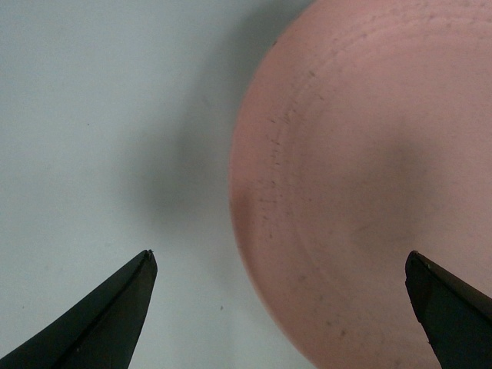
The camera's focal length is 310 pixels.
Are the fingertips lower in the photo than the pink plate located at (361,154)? Yes.
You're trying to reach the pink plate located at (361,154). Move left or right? The pink plate? right.
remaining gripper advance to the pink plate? Around 3.4 in to go.
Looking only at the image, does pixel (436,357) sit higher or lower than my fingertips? Pixel (436,357) is lower in the image.
